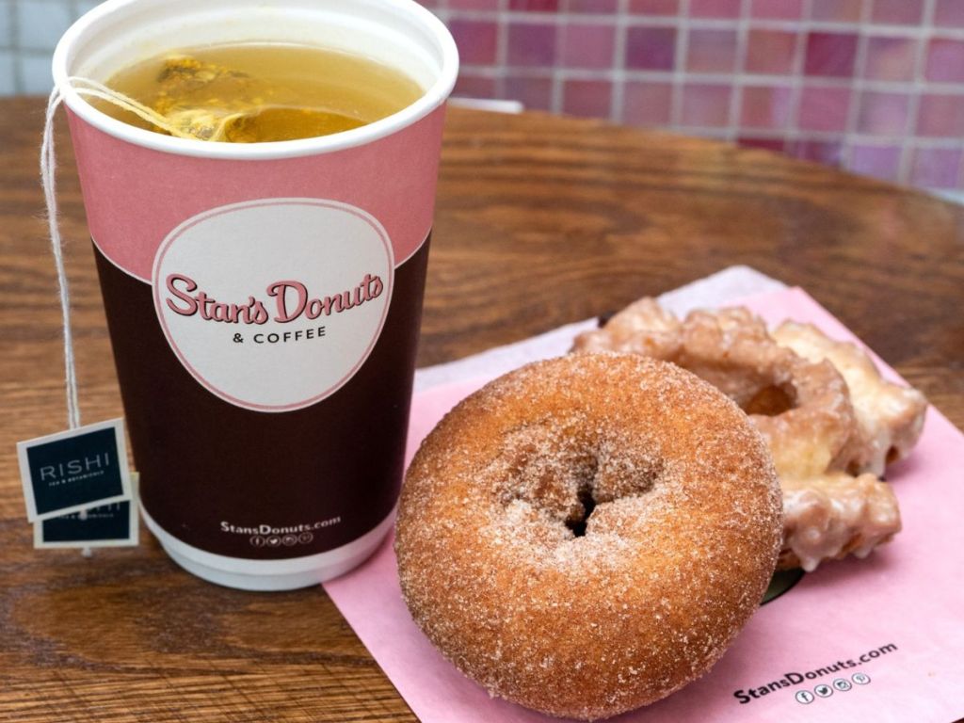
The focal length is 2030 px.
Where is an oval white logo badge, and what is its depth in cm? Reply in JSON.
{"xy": [275, 298], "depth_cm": 44.3}
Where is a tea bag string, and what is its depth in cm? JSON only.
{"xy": [55, 224], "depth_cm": 46.3}
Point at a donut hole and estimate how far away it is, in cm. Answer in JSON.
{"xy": [571, 473], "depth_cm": 47.9}
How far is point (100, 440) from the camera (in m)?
0.50
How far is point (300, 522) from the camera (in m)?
0.49
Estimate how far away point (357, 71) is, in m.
0.48
